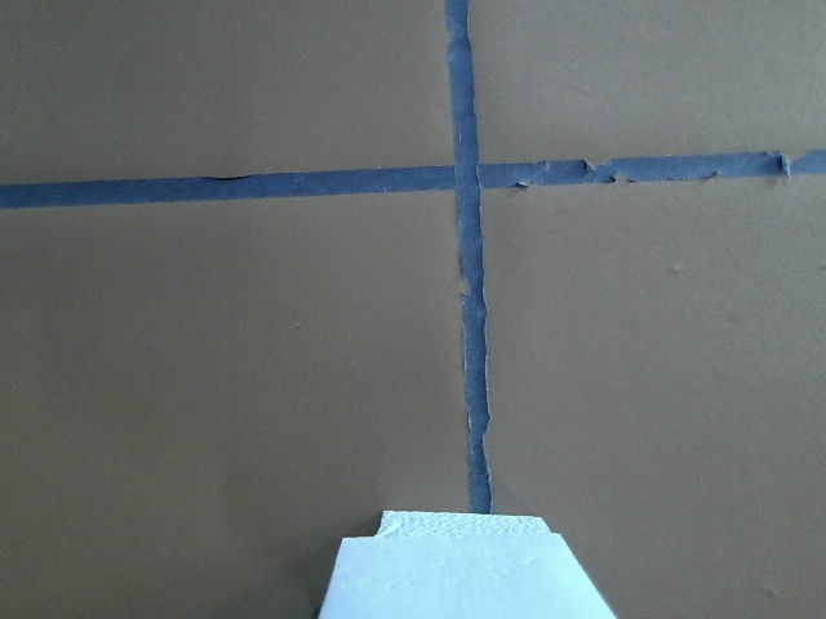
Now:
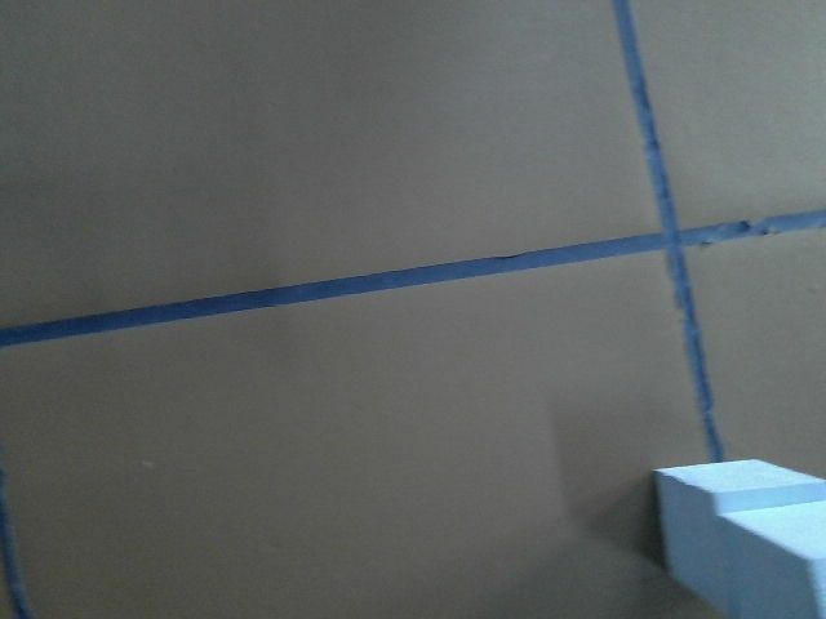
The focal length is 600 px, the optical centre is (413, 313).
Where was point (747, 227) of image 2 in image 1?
[582, 170]
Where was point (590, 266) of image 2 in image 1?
[341, 199]
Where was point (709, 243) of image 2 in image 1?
[524, 186]
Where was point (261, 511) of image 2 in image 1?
out of view
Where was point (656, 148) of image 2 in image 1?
[466, 48]
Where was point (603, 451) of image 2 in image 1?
[314, 469]
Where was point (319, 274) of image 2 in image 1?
out of view
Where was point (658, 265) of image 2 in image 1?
[443, 211]
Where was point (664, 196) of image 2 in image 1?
[465, 115]
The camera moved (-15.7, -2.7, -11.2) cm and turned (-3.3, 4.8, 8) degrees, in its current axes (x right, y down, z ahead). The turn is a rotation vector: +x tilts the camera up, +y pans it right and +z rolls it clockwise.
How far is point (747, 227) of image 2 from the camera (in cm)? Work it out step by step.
Same point in image 1: (582, 170)
Lens distortion: small
Without the rotation = (582, 170) rotated by (3.3, -4.8, -8) degrees = (508, 117)
Shift in x = 508 - 747 = -239 px
Pixels from centre = 508 - 413 = 95 px
Depth = (focal length * move right - pixels from centre * move ahead) / shift = (600 * (-15.7) - 95 * (-11.2)) / (-239) = (-9420 - (-1064)) / (-239) = -8356 / (-239) = 35.0 cm
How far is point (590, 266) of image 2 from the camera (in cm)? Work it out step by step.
Same point in image 1: (341, 199)
Lens distortion: small
Without the rotation = (341, 199) rotated by (3.3, -4.8, -8) degrees = (270, 176)
Shift in x = 270 - 590 = -320 px
Pixels from centre = 270 - 413 = -143 px
Depth = (focal length * move right - pixels from centre * move ahead) / shift = (600 * (-15.7) - (-143) * (-11.2)) / (-320) = (-9420 - 1601.6) / (-320) = -11021.6 / (-320) = 34.4 cm
